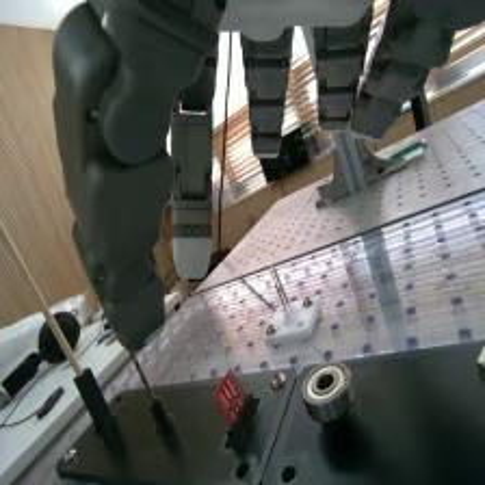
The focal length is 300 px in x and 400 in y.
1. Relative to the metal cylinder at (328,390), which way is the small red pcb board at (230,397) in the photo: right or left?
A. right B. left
B
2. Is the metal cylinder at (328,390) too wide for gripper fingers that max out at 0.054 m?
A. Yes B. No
B
